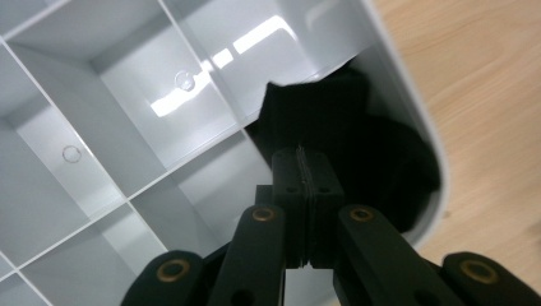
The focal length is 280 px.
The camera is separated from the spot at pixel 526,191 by 20 cm.
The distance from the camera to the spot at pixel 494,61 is 18 cm.
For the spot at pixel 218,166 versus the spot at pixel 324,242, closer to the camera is the spot at pixel 324,242.
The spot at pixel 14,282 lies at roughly 18 cm from the camera.
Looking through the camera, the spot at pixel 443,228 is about 20 cm away.
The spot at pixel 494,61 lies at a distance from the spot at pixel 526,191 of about 10 cm.
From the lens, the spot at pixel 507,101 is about 18 cm away.
